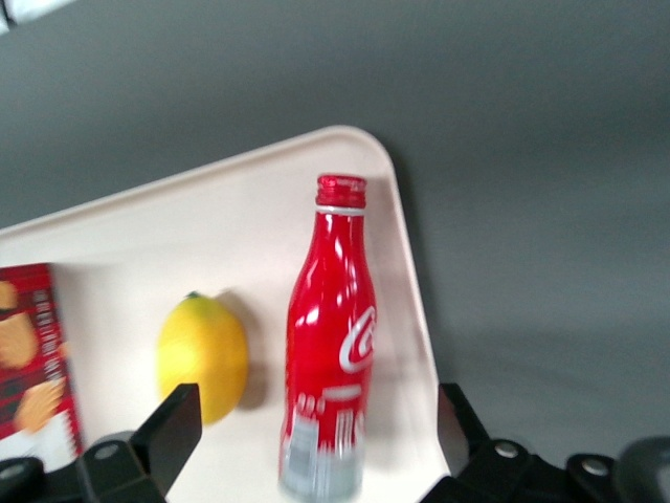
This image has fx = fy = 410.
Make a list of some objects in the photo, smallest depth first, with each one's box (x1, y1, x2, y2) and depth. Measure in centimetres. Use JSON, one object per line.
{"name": "red coca-cola bottle", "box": [280, 174, 376, 501], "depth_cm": 22.1}
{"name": "yellow lemon", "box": [157, 292, 248, 424], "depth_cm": 24.6}
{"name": "white tray", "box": [0, 127, 448, 503], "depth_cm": 28.6}
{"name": "red cracker box", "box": [0, 264, 83, 472], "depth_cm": 30.2}

